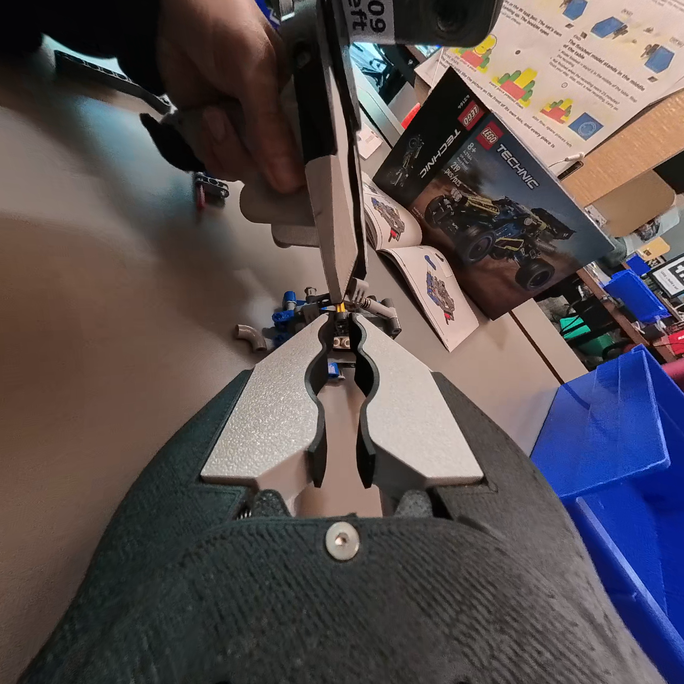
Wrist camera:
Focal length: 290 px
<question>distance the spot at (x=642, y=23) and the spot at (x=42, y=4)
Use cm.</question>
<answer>They're about 60.3 centimeters apart.</answer>
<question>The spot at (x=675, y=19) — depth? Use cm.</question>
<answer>Maybe 34.2 centimeters.</answer>
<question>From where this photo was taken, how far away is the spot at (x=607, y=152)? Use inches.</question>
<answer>Maybe 14.1 inches.</answer>
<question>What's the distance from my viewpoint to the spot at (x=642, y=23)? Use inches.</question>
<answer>About 13.9 inches from the camera.</answer>
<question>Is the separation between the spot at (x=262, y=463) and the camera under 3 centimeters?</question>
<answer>No.</answer>
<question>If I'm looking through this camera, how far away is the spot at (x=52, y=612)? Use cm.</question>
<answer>Close to 8.7 centimeters.</answer>
